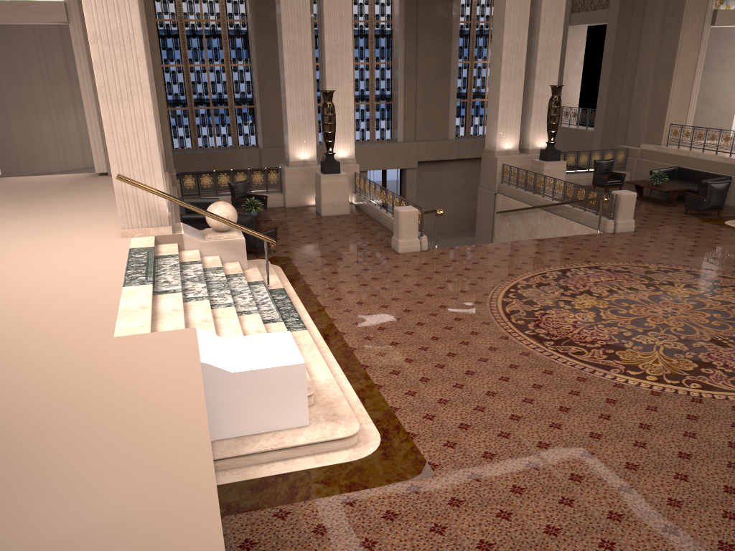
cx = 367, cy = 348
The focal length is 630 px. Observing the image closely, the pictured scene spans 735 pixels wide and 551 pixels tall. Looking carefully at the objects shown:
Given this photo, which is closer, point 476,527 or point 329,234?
point 476,527

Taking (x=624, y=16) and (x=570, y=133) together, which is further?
(x=570, y=133)

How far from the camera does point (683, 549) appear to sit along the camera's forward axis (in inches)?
184

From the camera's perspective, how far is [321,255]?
39.7 feet

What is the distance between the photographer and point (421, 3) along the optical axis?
21.8 meters

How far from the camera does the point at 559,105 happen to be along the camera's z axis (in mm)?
16067

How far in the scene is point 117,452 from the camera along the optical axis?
4.20m

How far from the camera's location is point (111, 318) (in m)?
6.47

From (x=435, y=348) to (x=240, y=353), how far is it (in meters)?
2.91

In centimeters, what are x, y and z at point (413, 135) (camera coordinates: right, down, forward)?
(173, -791, 2357)

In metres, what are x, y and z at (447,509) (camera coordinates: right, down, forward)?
(0.65, 1.31, 5.13)

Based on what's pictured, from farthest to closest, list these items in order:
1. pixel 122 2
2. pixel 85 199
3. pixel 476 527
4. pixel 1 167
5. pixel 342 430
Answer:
pixel 1 167
pixel 85 199
pixel 122 2
pixel 342 430
pixel 476 527

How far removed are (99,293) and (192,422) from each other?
3.40 m

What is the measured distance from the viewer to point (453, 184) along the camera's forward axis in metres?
25.1

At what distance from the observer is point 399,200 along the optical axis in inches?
524

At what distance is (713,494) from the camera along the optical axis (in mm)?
5267

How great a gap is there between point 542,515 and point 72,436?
141 inches

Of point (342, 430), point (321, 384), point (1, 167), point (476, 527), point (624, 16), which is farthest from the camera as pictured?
point (1, 167)

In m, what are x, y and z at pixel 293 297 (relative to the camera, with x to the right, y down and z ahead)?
(-1.16, -0.79, 9.88)

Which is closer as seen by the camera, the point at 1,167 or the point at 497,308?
the point at 497,308

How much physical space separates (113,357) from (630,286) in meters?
8.03

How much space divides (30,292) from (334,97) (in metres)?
10.7

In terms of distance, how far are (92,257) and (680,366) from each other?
7636 millimetres
